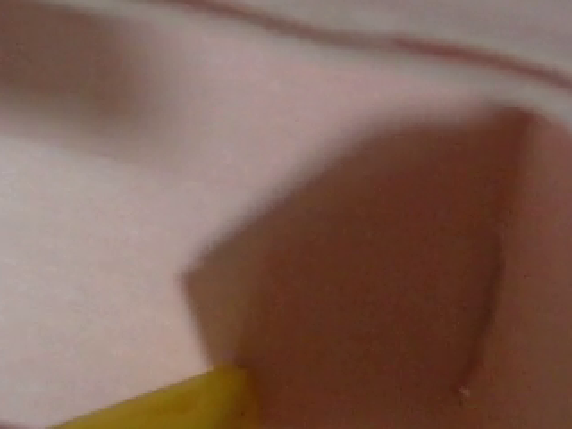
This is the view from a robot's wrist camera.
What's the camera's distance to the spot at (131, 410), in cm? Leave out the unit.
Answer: 8.4
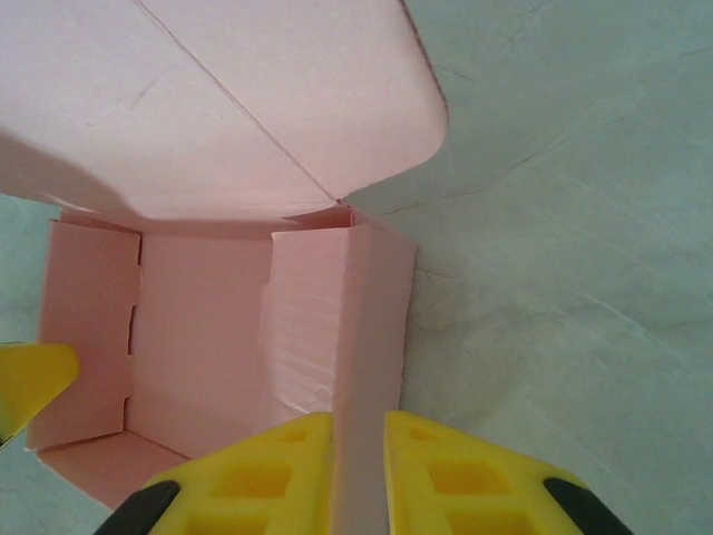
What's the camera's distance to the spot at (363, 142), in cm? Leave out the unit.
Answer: 8.3
